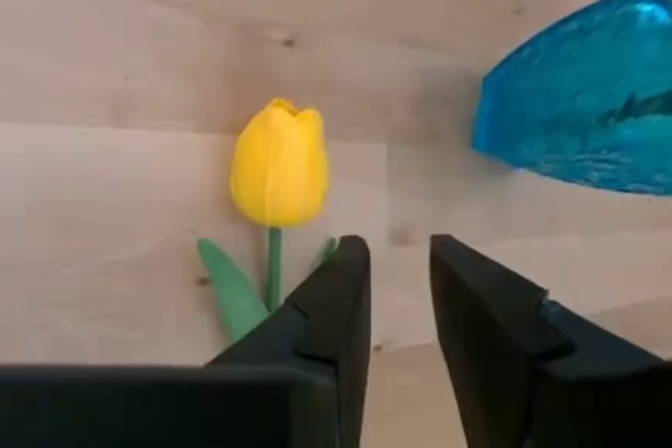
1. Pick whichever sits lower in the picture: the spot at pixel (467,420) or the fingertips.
the spot at pixel (467,420)
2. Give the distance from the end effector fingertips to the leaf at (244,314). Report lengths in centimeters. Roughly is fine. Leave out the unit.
11
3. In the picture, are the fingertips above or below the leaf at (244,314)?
above
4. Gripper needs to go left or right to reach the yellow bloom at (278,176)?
left
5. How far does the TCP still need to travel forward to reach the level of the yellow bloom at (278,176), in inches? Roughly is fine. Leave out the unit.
3
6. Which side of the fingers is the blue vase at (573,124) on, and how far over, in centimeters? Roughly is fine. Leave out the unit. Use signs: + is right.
8
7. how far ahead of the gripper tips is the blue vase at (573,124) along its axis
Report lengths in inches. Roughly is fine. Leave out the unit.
4
